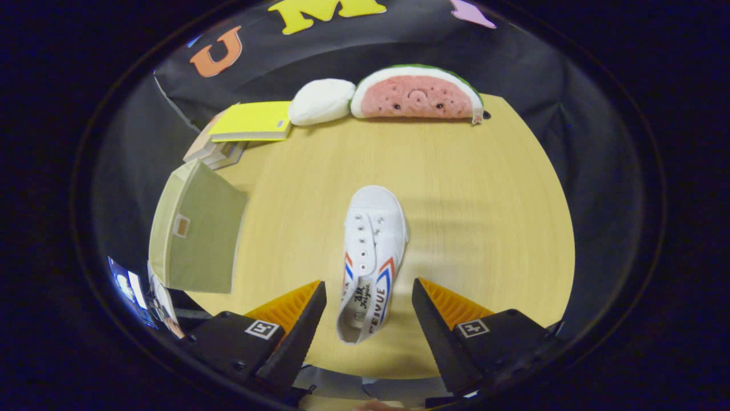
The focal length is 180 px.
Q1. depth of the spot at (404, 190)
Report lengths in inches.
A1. 12.0 inches

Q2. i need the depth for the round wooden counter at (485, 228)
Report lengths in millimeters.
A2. 247 millimeters

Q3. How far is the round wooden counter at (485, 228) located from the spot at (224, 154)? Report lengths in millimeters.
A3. 672 millimeters

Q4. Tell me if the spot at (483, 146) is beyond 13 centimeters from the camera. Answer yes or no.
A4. yes

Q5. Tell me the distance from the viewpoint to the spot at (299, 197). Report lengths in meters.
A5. 0.342 meters

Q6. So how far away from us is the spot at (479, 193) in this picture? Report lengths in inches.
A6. 10.8 inches

